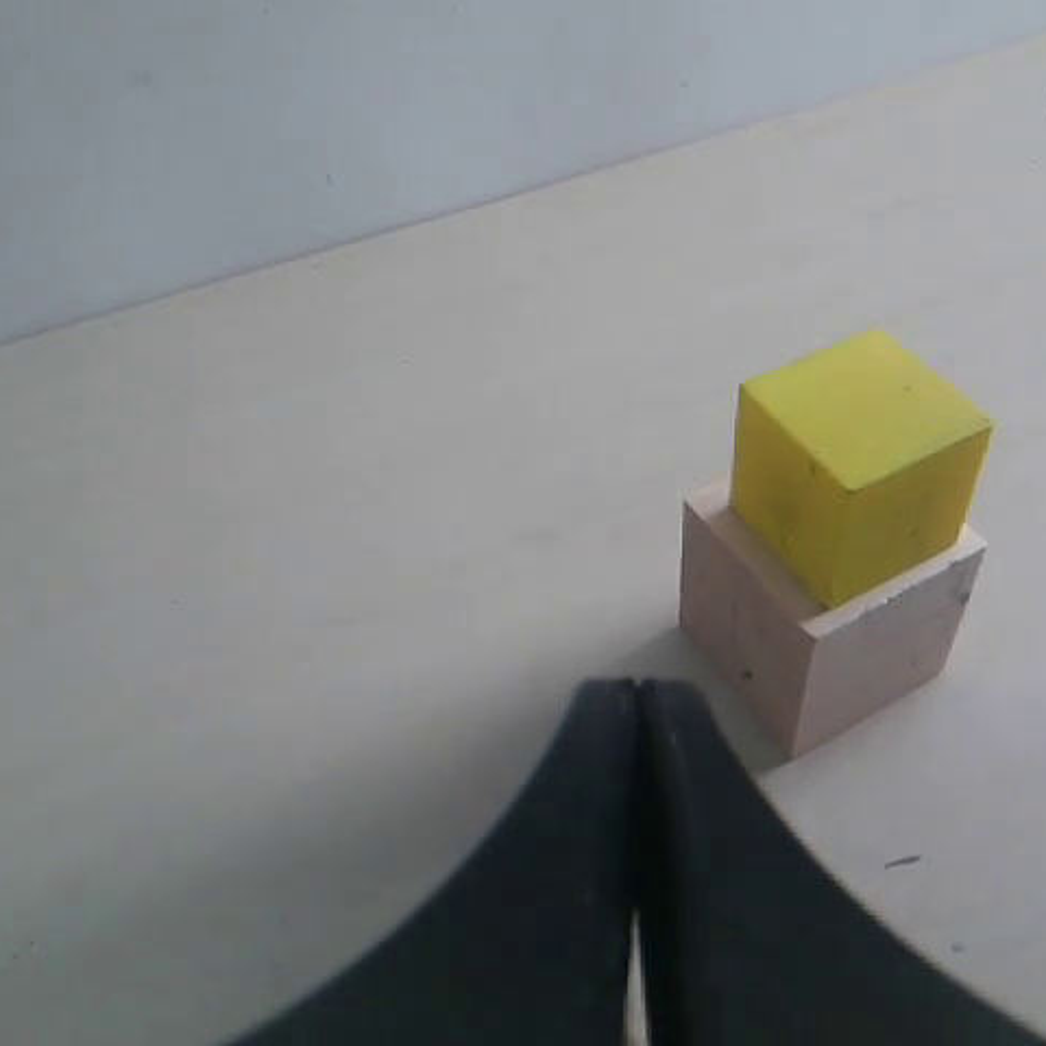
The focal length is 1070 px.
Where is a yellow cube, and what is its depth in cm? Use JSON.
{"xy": [861, 447], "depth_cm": 33.4}
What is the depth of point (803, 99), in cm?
79.8
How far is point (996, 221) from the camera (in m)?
0.691
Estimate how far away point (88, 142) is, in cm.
55.3
